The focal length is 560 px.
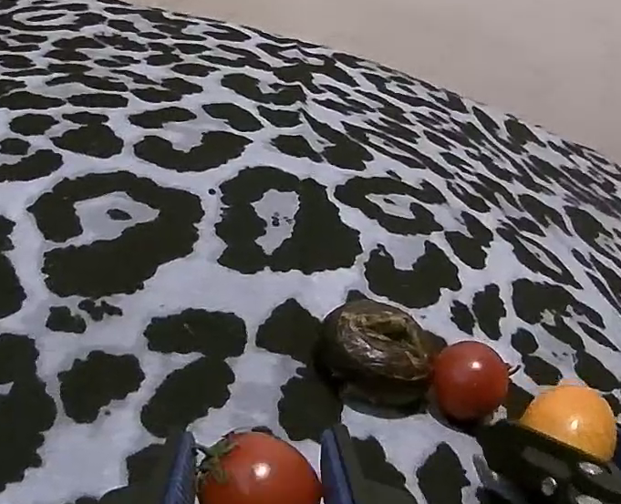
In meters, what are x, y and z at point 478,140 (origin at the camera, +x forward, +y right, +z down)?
(0.442, 0.138, -0.092)

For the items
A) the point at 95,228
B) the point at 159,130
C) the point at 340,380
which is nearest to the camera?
the point at 340,380

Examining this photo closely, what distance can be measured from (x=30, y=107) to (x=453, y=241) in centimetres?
23.1

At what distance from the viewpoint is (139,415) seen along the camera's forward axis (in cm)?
15.4

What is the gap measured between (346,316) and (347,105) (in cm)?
24.7

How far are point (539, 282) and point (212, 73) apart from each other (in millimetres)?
246

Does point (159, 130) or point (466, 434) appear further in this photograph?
point (159, 130)

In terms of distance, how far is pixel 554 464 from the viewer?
0.145 m

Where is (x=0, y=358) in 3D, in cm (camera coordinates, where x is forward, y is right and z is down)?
(15.0, -9.4, 3.1)

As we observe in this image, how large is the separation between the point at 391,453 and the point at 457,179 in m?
0.224

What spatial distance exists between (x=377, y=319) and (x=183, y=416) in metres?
0.072

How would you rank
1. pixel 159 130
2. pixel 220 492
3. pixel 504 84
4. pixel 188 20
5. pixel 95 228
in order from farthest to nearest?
pixel 504 84 → pixel 188 20 → pixel 159 130 → pixel 95 228 → pixel 220 492

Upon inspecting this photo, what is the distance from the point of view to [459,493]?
17.0 cm

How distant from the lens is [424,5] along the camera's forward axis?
1.072 meters

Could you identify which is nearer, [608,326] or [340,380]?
[340,380]

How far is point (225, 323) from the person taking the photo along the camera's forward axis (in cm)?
19.5

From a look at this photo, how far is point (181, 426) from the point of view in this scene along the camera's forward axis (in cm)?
15.6

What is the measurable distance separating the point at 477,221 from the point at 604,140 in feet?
3.652

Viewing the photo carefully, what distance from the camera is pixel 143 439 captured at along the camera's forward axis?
148 mm

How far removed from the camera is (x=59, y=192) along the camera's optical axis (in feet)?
0.715

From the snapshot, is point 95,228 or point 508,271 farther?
point 508,271

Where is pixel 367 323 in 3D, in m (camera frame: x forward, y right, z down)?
(0.187, 0.019, 0.024)

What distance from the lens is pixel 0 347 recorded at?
153mm
